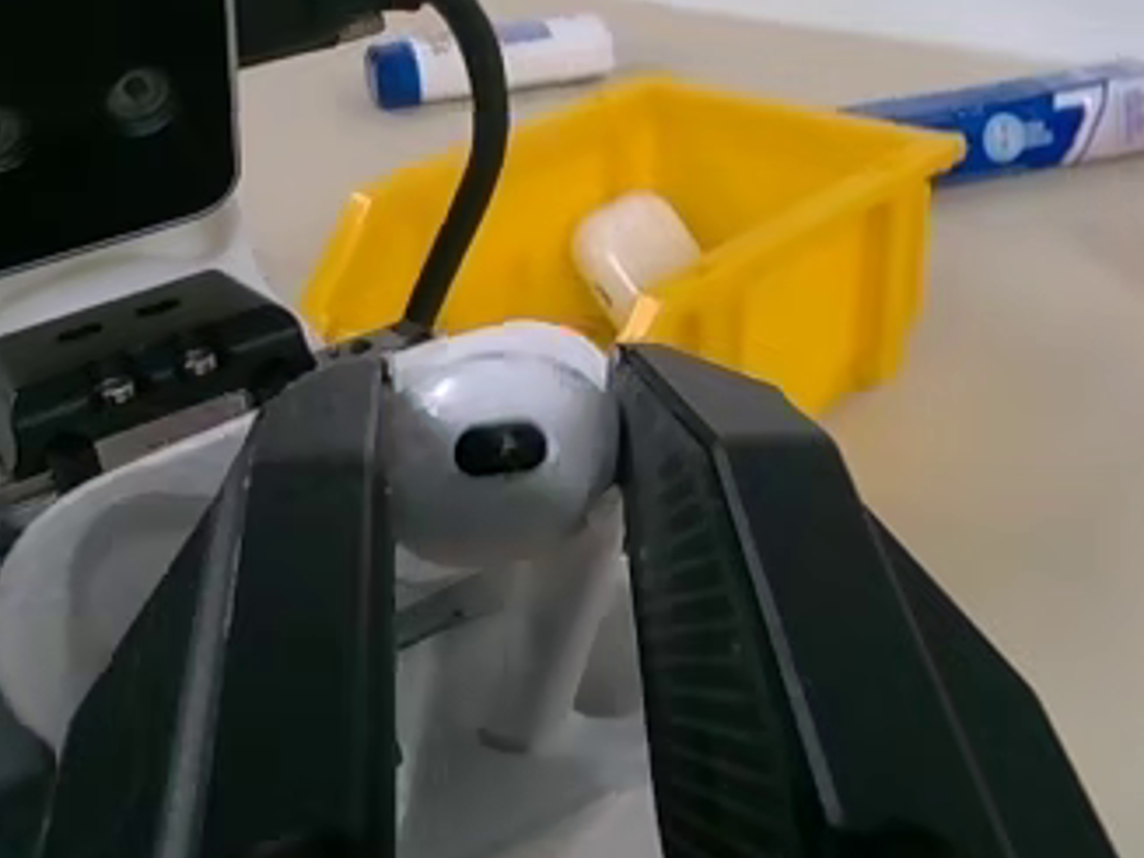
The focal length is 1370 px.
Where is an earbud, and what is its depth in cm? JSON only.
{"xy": [498, 453], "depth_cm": 9.6}
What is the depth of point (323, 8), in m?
0.20
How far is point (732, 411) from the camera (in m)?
0.08
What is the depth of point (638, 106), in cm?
51.7
